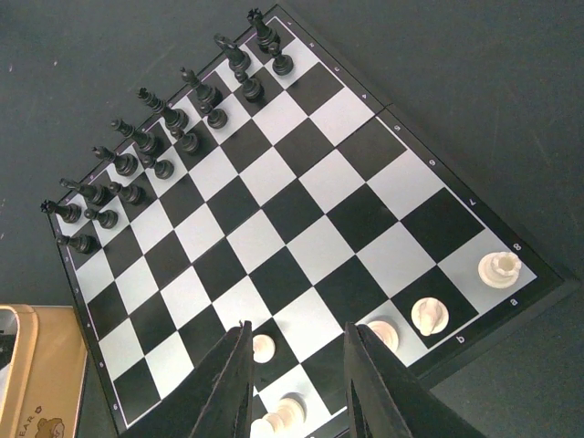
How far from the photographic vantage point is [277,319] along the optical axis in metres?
0.22

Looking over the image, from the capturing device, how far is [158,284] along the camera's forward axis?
0.26 m

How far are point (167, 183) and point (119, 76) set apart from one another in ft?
0.55

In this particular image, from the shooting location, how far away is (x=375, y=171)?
0.22 m

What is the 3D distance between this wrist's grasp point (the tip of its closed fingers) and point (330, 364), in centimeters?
11.5

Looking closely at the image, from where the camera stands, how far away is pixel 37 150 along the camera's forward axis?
37.8 cm

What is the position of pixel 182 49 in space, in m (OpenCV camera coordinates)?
(-0.101, -0.161, 0.336)

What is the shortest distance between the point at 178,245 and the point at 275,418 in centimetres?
13.2

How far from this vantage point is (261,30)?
265 millimetres

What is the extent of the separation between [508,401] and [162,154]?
277 mm

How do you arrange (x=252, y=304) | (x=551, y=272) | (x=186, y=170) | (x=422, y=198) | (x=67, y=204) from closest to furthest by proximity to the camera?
(x=551, y=272) → (x=422, y=198) → (x=252, y=304) → (x=186, y=170) → (x=67, y=204)

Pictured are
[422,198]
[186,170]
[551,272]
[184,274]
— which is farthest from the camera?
[186,170]

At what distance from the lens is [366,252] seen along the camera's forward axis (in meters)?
0.21

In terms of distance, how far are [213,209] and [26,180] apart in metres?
0.25

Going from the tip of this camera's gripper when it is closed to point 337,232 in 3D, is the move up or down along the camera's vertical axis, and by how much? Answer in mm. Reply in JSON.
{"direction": "up", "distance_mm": 26}

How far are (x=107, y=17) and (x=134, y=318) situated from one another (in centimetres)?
34.4

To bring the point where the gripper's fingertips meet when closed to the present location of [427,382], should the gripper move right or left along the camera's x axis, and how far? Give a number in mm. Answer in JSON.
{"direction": "right", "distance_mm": 68}

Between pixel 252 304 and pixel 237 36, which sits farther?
pixel 237 36

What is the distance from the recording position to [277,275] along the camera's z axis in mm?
223

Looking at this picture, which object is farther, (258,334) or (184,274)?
(184,274)

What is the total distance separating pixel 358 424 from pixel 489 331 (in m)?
0.13

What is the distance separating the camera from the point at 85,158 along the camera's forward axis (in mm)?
345

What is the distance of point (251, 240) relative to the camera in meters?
0.24

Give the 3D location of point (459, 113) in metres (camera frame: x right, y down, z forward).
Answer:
(0.108, -0.068, 0.224)

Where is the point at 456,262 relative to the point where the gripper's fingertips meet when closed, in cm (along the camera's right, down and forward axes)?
(8.7, -1.1, 9.3)

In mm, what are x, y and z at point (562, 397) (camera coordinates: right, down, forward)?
(132, 86, 171)
